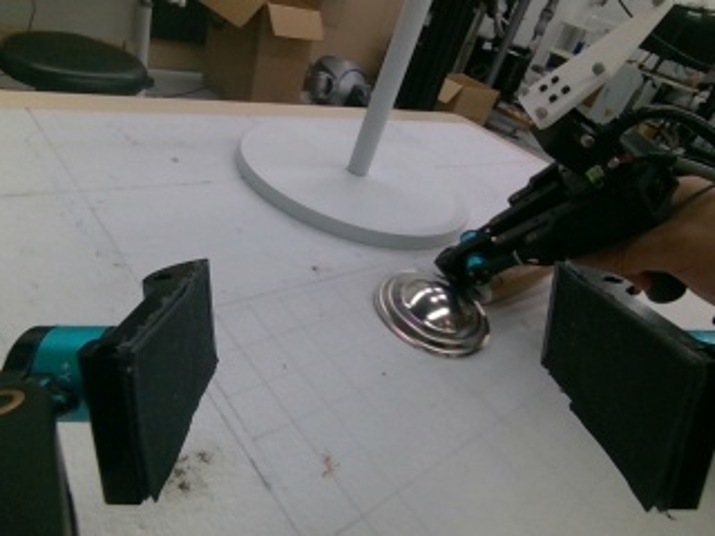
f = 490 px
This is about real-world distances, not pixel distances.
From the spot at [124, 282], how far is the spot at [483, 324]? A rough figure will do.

21 centimeters

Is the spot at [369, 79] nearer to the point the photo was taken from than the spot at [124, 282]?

no

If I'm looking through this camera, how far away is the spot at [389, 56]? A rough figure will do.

38 centimeters

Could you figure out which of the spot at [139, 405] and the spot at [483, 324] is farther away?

the spot at [483, 324]

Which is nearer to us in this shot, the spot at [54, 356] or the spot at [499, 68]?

the spot at [54, 356]

